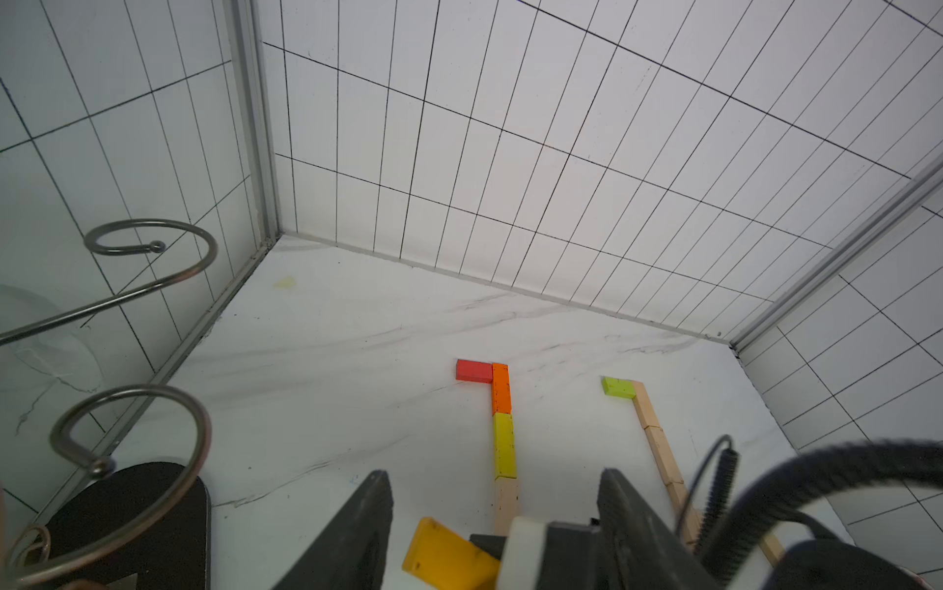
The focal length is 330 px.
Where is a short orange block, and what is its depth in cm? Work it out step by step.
Location: (499, 369)
Opposite edges: (500, 363), (502, 413)
Apparent size = √((502 − 500)² + (413 − 363)²) = 50 px
Physical size ≈ 7.9 cm
Distance from the camera = focal length × physical size ÷ apparent size = 330 × 7.9 ÷ 50 = 52.1 cm
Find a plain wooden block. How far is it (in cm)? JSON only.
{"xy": [656, 437], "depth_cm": 57.4}
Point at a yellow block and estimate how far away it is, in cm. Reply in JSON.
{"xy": [506, 461], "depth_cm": 46.1}
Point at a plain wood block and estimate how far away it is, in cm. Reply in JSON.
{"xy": [643, 404], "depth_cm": 61.6}
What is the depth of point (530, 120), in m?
0.55
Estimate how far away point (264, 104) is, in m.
0.53
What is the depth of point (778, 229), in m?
0.69
